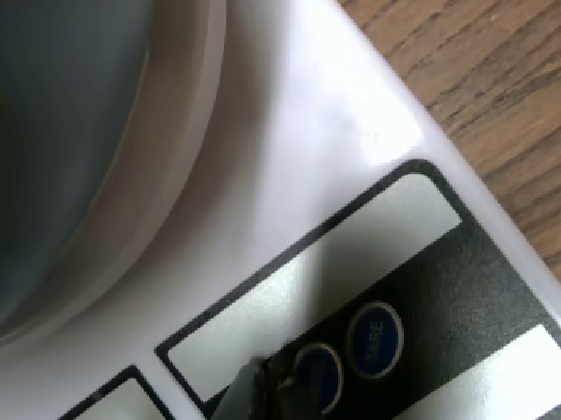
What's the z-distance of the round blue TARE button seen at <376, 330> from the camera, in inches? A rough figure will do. Along the camera's viewing axis, the round blue TARE button seen at <376, 330> is 4 inches out.
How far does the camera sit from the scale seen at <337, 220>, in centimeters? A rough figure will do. The scale seen at <337, 220> lies at roughly 9 centimeters from the camera.
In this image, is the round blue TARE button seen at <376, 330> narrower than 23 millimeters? Yep
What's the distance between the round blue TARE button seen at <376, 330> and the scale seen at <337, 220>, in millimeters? The real-world distance between the round blue TARE button seen at <376, 330> and the scale seen at <337, 220> is approximately 23 millimeters.
